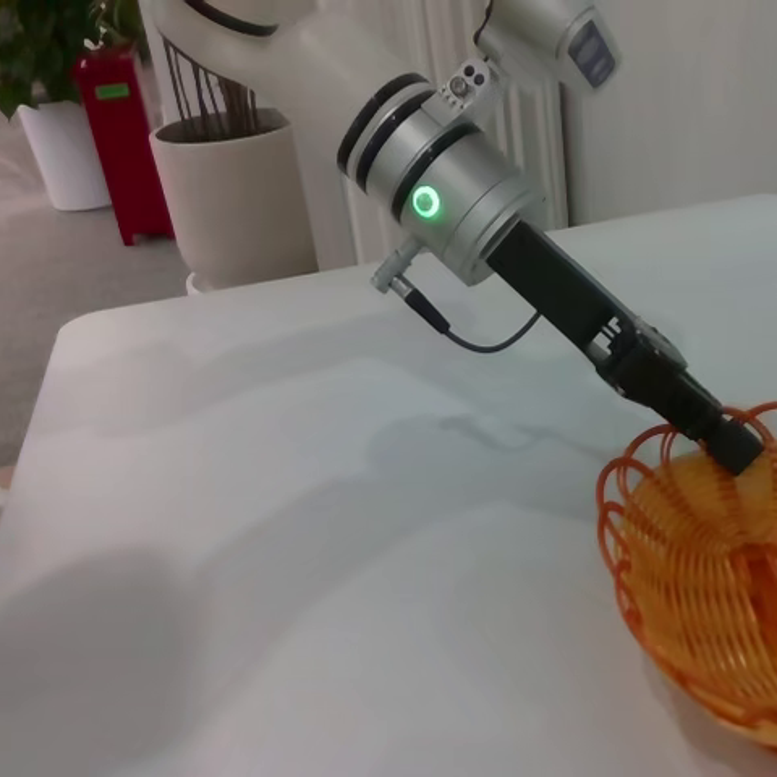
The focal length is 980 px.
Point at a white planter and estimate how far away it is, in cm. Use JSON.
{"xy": [59, 133], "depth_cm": 338.6}
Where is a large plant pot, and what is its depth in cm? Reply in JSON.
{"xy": [235, 198], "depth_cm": 213.9}
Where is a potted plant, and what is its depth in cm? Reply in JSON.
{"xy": [38, 39], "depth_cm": 305.8}
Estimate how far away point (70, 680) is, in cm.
39.1
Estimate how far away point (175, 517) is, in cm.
48.7
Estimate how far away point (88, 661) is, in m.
0.400
